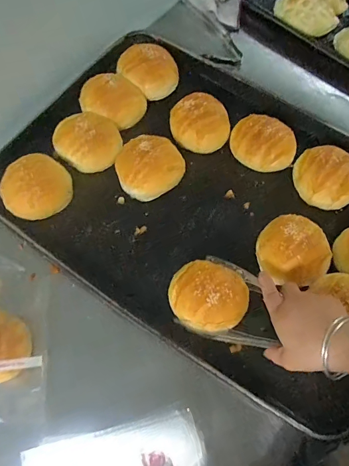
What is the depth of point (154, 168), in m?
0.531
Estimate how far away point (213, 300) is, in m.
0.456
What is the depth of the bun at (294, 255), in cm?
51.8
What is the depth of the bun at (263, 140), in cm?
57.5
